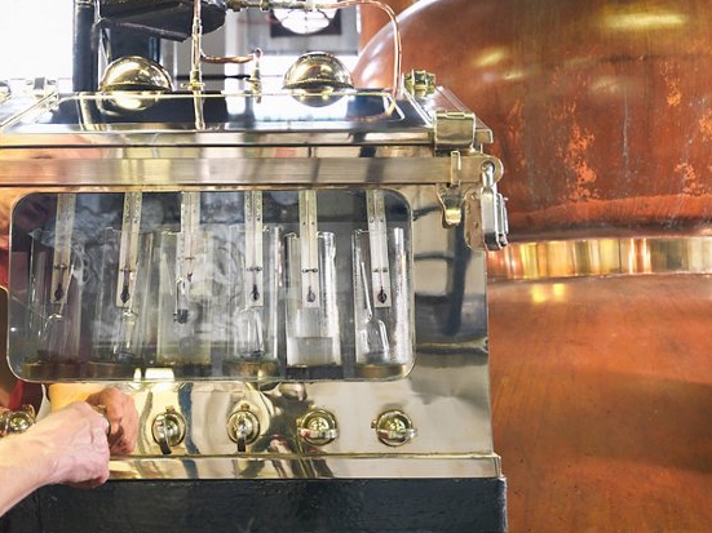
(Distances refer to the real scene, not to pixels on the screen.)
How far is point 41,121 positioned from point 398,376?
481 millimetres

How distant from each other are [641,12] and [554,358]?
2.19 ft

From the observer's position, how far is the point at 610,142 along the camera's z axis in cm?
191

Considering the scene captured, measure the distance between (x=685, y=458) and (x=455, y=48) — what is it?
35.5 inches

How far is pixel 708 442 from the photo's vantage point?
1.56m

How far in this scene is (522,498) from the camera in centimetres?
150

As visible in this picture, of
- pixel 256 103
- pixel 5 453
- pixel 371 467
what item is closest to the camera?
pixel 5 453

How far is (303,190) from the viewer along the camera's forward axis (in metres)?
1.04

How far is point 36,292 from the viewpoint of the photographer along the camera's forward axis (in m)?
1.05

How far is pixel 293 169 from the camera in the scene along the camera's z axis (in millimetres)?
980

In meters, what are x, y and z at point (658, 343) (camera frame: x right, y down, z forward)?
(0.50, 0.13, 1.75)

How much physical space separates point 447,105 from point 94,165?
401mm

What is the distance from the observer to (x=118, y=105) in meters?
1.21

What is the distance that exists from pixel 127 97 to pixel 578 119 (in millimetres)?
981

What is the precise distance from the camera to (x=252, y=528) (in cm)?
92

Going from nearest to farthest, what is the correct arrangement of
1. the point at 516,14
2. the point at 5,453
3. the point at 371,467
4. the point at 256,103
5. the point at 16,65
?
the point at 5,453, the point at 371,467, the point at 256,103, the point at 516,14, the point at 16,65

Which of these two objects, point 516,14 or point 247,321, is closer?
point 247,321

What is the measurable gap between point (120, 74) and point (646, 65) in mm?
1030

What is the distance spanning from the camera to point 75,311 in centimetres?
105

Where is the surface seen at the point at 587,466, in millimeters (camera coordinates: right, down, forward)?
(338, 294, 1537)

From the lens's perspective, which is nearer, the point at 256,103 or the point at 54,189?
the point at 54,189

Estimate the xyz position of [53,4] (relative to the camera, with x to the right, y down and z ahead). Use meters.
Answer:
(-3.07, -2.66, 9.91)
